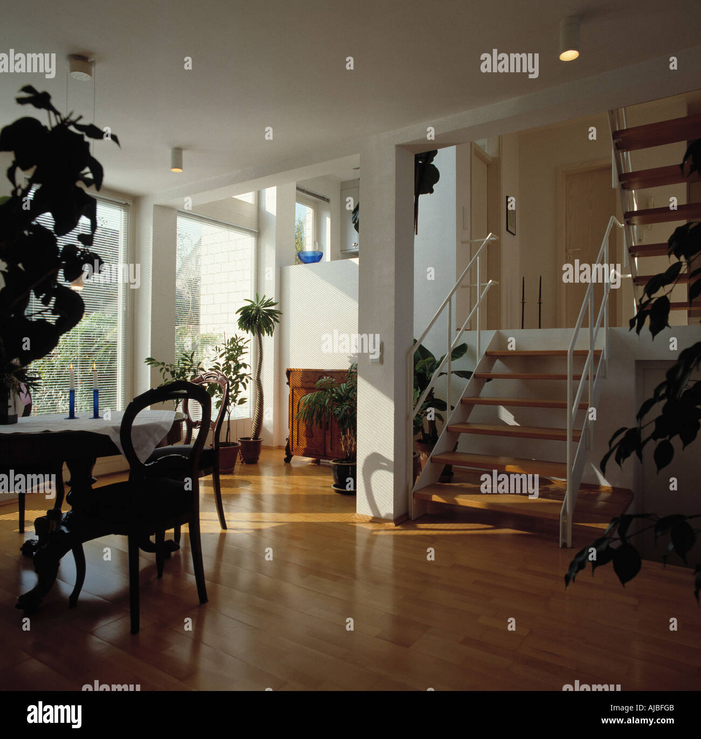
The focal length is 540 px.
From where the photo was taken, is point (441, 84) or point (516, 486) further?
point (516, 486)

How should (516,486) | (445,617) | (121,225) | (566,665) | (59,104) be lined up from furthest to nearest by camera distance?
(121,225) > (516,486) > (59,104) > (445,617) > (566,665)

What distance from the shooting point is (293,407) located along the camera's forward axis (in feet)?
19.0

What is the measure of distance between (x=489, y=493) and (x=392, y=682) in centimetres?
214

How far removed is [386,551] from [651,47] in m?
3.00

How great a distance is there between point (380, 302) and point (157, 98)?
187 centimetres

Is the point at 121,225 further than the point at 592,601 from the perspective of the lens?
Yes

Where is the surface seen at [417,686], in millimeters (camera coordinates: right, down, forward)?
(228, 1075, 1840)

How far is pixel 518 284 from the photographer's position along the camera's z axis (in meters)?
6.91

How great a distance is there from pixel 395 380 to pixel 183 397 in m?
1.68

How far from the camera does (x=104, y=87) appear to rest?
10.3 ft

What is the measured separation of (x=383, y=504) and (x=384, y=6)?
113 inches

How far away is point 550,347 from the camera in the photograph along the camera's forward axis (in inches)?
182

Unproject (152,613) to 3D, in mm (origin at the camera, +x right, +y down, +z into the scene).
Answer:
(-875, 1075, 2396)

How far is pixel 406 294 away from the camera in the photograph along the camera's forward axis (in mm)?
3816

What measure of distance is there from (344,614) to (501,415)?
2721mm

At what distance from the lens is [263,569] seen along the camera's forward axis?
9.48 feet

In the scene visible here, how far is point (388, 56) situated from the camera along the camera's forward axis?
2.79m

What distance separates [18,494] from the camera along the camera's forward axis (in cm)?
423

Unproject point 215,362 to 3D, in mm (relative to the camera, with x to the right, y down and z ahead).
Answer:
(-1378, -74, 5539)

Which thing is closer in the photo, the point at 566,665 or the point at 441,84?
the point at 566,665

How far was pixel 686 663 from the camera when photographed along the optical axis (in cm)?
198

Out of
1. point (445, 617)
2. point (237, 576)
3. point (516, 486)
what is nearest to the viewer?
point (445, 617)
